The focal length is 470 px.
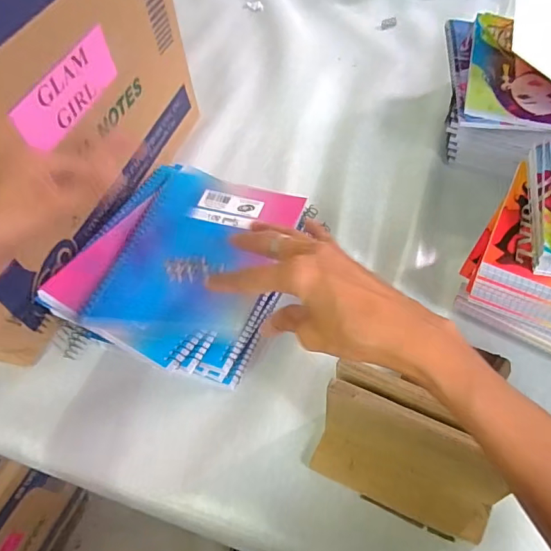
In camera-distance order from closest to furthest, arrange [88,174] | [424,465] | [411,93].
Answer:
[424,465] < [88,174] < [411,93]

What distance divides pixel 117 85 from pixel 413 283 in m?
0.377

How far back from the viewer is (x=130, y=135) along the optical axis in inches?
22.46

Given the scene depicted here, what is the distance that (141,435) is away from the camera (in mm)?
441

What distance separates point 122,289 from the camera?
1.447ft

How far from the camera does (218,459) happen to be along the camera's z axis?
0.421 meters

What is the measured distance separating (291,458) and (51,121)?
36.6cm

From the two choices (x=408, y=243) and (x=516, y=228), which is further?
(x=408, y=243)

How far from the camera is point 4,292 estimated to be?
445 millimetres

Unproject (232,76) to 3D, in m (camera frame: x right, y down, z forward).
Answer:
(-0.058, -0.303, 0.761)

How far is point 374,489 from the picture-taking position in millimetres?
390

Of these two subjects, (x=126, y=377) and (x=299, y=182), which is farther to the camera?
(x=299, y=182)

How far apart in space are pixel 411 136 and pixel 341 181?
12.8 centimetres

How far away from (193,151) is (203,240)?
237 millimetres

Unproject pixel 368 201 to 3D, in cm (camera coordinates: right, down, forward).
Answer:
(12.1, -9.2, 58.6)

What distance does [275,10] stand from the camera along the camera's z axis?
0.864 m

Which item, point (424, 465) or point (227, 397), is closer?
point (424, 465)

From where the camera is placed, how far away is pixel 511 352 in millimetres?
447

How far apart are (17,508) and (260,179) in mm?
757

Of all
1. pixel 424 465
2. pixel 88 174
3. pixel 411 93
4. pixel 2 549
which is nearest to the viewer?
pixel 424 465

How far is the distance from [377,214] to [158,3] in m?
0.336

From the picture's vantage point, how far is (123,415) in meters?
0.454

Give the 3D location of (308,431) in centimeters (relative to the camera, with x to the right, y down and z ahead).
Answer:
(3.3, 14.8, 42.8)
